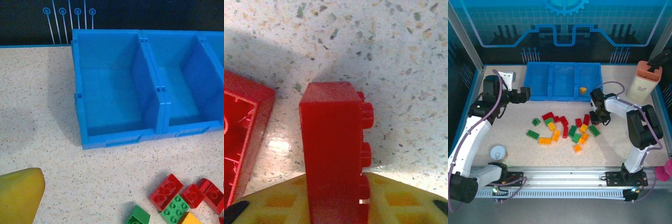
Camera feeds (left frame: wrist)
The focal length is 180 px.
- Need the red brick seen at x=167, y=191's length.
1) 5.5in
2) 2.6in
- 2
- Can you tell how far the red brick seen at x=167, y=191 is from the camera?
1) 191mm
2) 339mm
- 2
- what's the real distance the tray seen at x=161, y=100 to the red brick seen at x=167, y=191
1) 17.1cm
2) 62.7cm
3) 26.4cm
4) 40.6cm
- 1
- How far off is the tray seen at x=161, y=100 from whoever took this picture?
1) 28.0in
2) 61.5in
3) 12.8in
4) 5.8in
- 3
